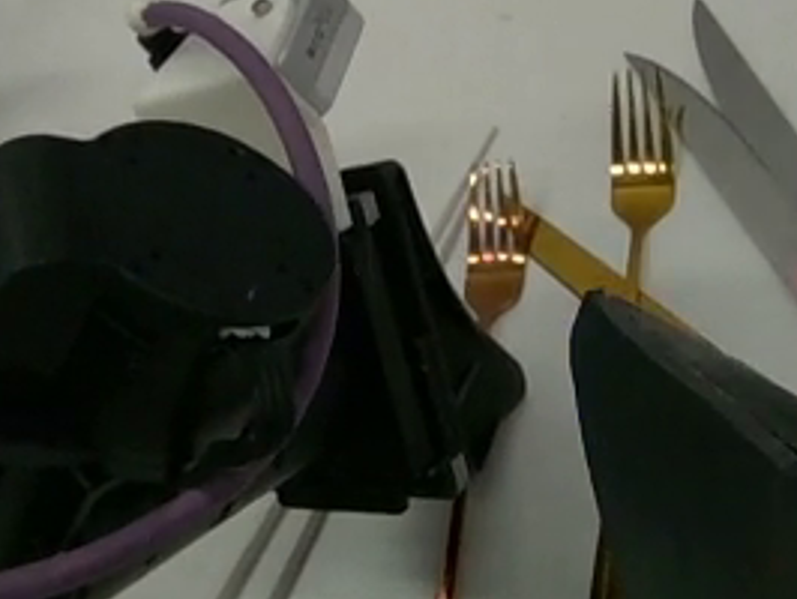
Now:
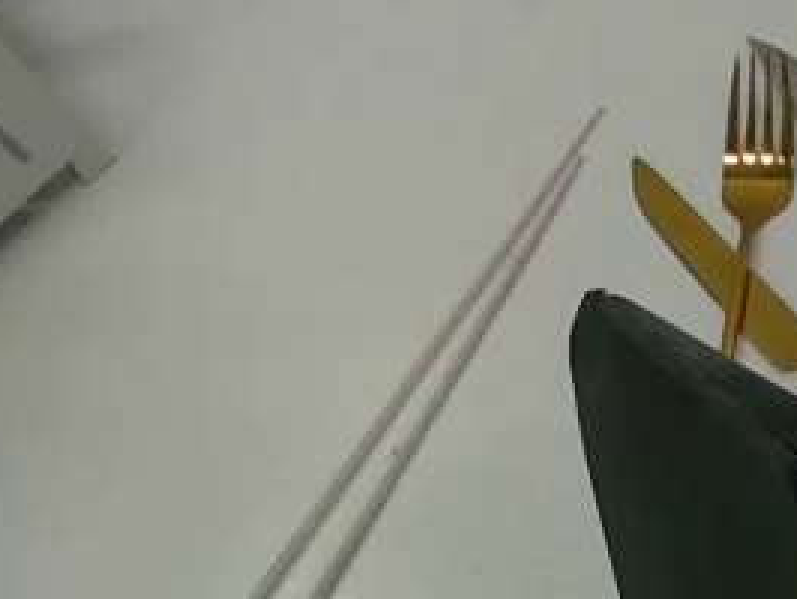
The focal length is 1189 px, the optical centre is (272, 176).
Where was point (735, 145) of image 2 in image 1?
[620, 156]
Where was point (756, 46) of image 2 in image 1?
[632, 60]
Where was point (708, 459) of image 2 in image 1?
on the gripper
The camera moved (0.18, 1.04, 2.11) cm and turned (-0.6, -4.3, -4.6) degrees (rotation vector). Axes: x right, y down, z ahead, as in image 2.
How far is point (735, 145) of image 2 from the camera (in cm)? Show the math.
Match in image 1: (620, 156)
Lens distortion: small
With the camera's turn undone = (620, 156) rotated by (0.6, 4.3, 4.6) degrees = (720, 175)
Shift in y = 175 - 145 = 30 px
Pixels from centre = 175 - 176 = -1 px
Depth = (focal length · move down - pixels from centre · move ahead) / shift = (1189 · 1.04 - (-1) · 2.11) / 30 = (1236.56 - (-2.11)) / 30 = 1238.67 / 30 = 41.3 cm
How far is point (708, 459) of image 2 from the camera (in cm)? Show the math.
Match in image 1: it moves with the camera, so can't triangulate
Estimated depth ≈ 10.3 cm
